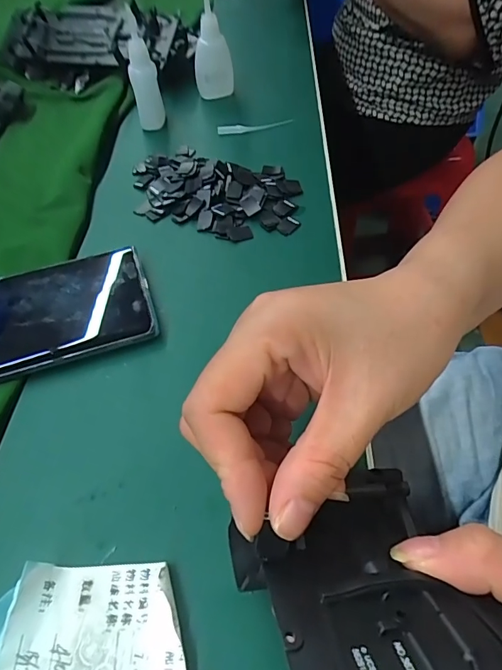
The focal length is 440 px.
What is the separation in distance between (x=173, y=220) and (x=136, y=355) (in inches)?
4.42

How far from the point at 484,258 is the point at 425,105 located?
64.7 cm

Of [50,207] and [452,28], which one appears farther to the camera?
[452,28]

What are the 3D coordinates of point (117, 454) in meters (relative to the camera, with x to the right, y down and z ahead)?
(-0.063, 0.056, 0.204)

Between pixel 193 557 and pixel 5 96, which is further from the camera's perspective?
pixel 5 96

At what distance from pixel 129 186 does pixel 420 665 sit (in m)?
0.328

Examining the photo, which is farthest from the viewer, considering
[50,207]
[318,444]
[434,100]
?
[434,100]

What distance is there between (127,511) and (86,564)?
24 millimetres

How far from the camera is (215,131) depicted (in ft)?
1.216

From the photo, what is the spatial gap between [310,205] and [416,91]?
527 millimetres

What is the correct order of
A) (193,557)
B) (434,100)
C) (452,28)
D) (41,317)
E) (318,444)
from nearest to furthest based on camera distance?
(318,444), (193,557), (41,317), (452,28), (434,100)

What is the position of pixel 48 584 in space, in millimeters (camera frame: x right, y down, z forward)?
(-78, 95, 168)

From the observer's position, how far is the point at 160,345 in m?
0.245

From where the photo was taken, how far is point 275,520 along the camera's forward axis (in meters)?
0.130

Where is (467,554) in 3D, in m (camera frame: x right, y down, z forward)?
(0.061, 0.062, 0.126)

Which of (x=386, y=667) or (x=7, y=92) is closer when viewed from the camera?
(x=386, y=667)

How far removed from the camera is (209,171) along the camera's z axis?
12.34 inches

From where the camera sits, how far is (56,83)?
1.451 feet

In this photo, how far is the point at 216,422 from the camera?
0.129 m

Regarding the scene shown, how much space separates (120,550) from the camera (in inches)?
7.04

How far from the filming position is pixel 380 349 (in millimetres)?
138

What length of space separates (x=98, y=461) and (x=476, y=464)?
28.3 centimetres

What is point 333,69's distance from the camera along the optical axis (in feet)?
2.472
